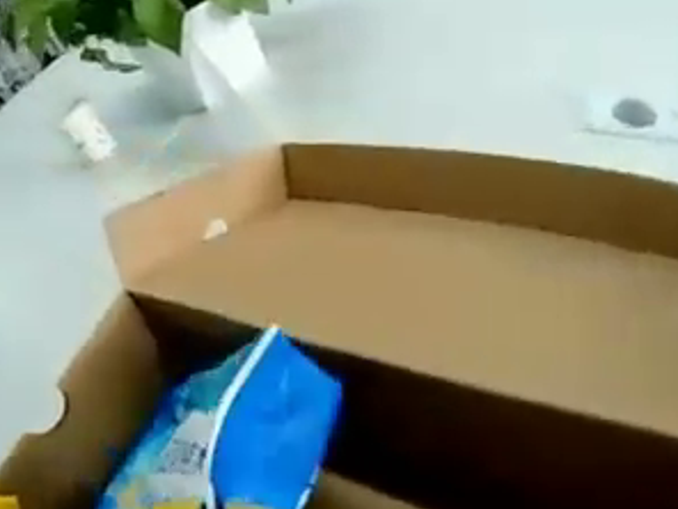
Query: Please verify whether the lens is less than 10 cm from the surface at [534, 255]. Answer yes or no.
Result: no
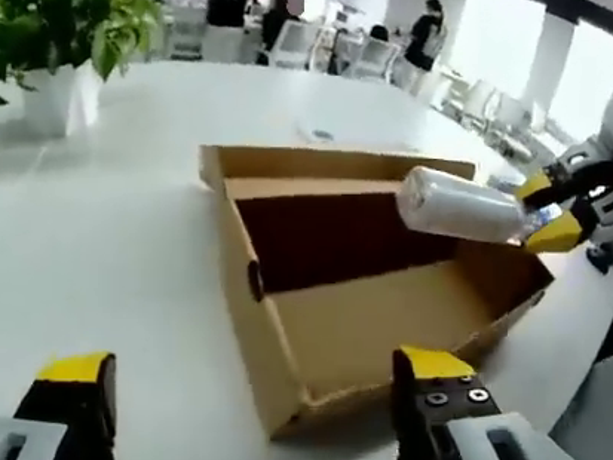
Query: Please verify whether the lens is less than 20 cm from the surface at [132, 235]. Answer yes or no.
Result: no
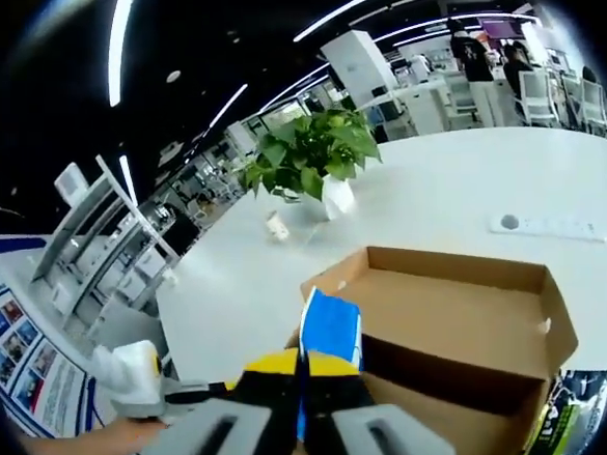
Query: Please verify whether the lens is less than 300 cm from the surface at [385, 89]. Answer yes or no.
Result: no
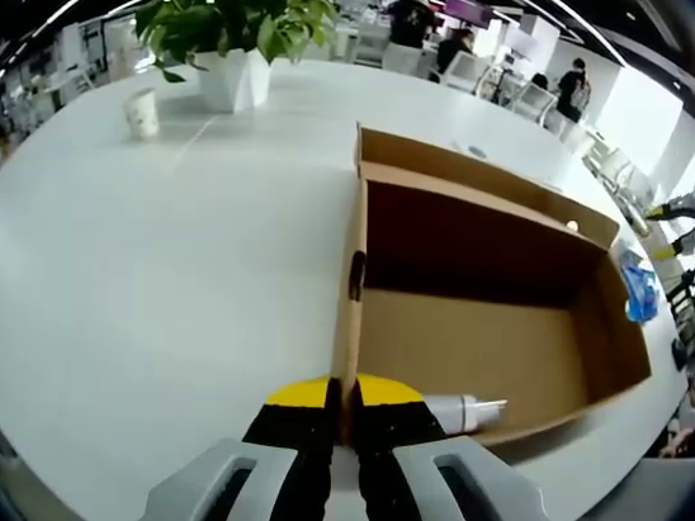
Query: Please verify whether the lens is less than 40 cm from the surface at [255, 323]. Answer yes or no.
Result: yes
